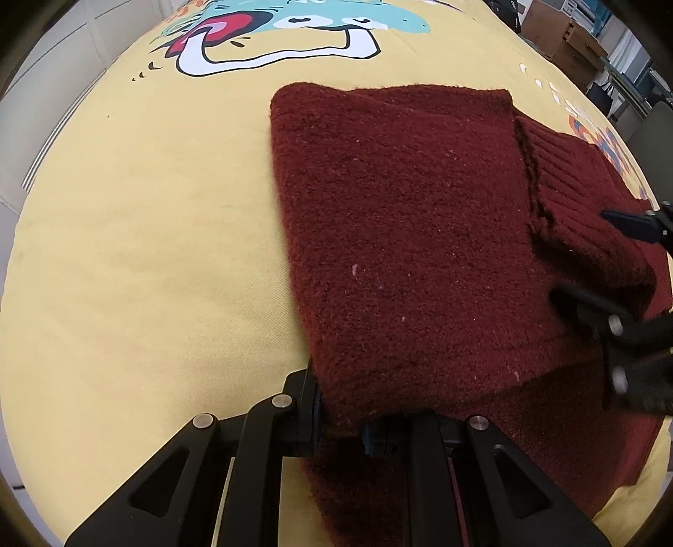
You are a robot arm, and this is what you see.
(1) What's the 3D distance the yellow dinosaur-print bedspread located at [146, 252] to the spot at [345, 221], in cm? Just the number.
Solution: 12.0
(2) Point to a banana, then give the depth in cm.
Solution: can't see any banana
